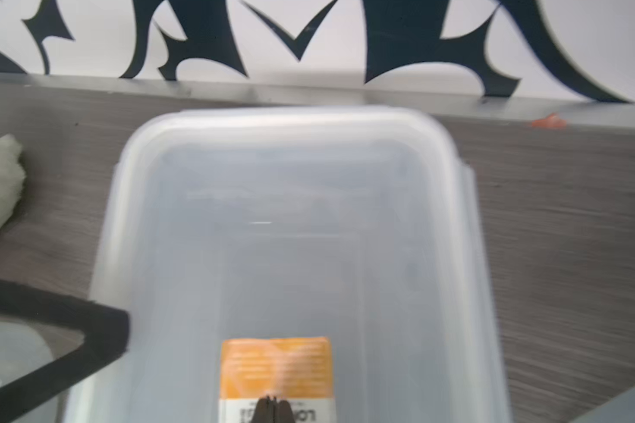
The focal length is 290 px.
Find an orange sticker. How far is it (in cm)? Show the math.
Position in the image: (278, 368)
Endpoints: (219, 389), (333, 387)
Apparent size = √((333 - 219)² + (389 - 387)²) = 114 px
Physical size ≈ 3.8 cm
Distance from the camera = focal length · physical size / apparent size = 290 · 3.8 / 114 = 9.7 cm
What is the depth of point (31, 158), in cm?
35.3
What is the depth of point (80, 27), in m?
0.319
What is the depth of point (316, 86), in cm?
29.4
